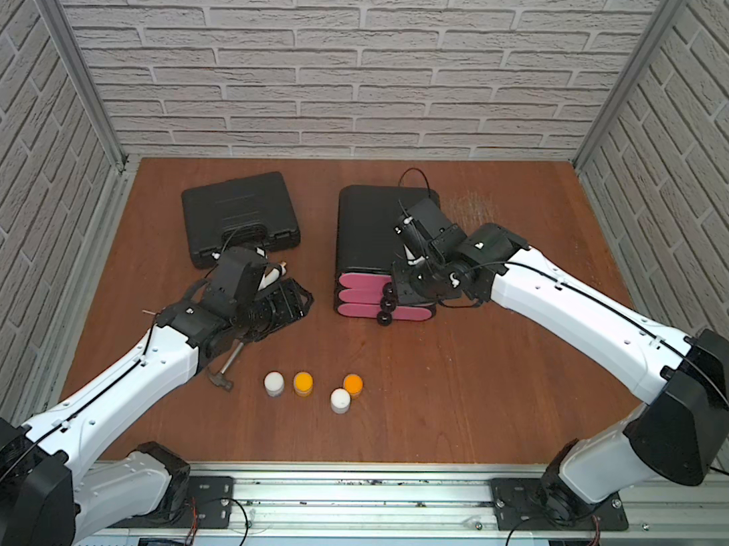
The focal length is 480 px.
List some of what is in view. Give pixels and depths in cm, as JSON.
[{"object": "orange paint can", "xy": [352, 383], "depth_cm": 85.6}, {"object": "black plastic tool case", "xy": [263, 204], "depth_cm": 107.6}, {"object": "yellow paint can", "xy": [303, 384], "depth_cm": 84.5}]
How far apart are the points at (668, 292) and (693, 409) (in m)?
0.656
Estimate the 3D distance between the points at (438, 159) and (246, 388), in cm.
73.3
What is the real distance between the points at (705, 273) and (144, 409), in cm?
93.8
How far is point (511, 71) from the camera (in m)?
1.074
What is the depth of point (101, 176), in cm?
120.2
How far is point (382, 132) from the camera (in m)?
1.209
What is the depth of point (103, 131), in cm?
116.7
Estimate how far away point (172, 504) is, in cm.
65.9
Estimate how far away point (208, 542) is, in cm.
72.7
